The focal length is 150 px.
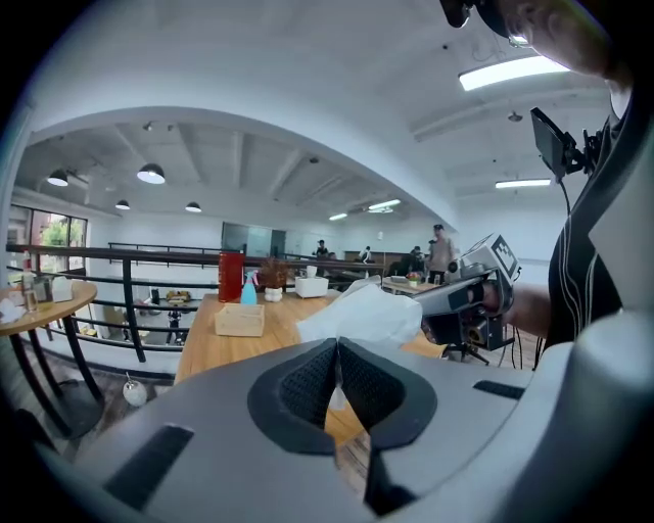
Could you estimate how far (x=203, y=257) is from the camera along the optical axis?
0.93 meters

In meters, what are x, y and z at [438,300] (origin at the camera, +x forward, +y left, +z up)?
(0.163, -0.130, -0.048)

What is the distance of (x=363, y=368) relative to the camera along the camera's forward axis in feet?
0.27

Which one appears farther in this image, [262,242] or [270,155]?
[262,242]

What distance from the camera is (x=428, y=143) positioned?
2371 mm

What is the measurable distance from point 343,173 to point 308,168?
1.02m

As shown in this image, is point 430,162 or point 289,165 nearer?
point 430,162

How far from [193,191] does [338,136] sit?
5.76 meters

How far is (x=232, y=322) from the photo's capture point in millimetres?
470

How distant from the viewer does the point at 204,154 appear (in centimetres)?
317.2

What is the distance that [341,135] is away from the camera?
151.6 cm

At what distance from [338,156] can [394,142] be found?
4.391 feet

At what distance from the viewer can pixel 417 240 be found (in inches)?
182.46

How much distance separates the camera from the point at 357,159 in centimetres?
163.1

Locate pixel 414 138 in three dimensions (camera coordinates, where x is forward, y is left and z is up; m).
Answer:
(2.328, -1.613, 2.400)

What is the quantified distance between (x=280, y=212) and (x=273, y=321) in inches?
235.34

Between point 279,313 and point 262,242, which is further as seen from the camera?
point 262,242

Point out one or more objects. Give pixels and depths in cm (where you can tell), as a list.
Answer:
- holder [240, 320]: 47.9 cm
- tissue [363, 312]
